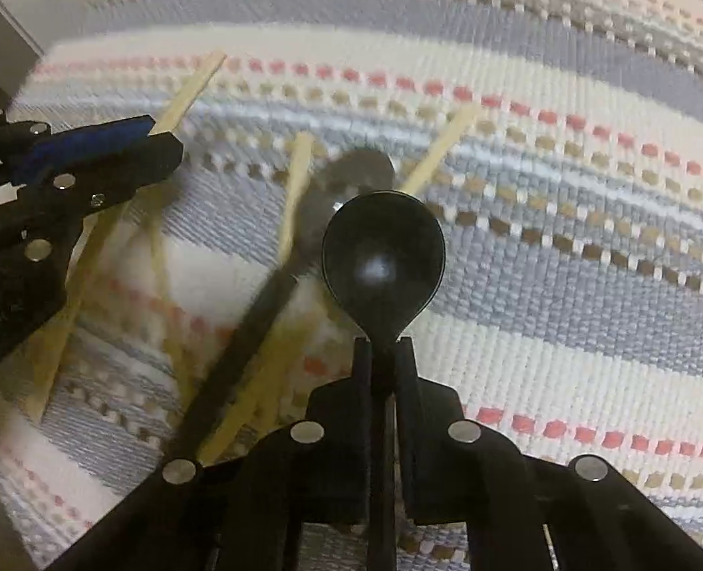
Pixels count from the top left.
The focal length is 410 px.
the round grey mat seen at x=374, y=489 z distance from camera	not in this picture
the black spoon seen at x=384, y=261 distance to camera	5.1 in
